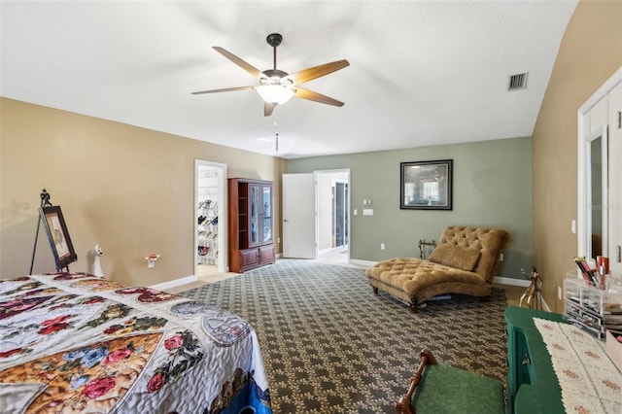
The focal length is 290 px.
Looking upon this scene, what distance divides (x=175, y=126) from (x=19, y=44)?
6.56ft

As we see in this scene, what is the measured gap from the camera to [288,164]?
7203 mm

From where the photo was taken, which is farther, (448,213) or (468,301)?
(448,213)

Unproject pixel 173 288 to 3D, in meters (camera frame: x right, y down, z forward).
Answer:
(-2.17, 1.28, 4.50)

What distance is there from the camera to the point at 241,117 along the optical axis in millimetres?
3982

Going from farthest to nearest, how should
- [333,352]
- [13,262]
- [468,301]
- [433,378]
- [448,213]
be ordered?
[448,213], [468,301], [13,262], [333,352], [433,378]

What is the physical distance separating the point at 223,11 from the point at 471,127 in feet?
12.7

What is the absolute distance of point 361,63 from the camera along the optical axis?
267 centimetres

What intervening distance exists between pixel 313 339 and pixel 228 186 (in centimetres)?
365

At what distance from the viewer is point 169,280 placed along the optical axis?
14.9ft

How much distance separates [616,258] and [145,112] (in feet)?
14.8

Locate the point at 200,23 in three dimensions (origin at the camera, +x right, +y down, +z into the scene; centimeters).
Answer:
(-82, -135, 211)

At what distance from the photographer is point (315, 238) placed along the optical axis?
21.9 ft

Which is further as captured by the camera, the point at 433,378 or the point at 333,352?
the point at 333,352

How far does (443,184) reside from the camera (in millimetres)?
5266

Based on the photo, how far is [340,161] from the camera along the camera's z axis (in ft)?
21.0

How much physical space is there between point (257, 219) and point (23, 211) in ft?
11.3

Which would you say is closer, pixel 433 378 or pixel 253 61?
pixel 433 378

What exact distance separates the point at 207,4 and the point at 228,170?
12.7 ft

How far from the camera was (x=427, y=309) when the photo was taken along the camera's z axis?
11.7 feet

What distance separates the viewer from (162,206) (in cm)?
447

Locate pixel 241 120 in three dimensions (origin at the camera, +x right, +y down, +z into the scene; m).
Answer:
(-1.01, -1.25, 4.13)

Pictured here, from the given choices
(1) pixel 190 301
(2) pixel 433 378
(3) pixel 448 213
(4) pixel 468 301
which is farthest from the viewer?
(3) pixel 448 213
